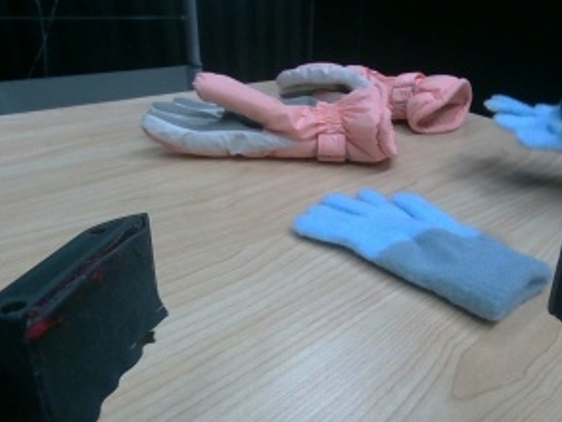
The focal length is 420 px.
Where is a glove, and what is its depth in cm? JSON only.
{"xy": [403, 234], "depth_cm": 22.9}
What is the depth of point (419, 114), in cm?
40.9
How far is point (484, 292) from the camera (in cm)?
18.6
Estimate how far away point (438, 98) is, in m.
0.408
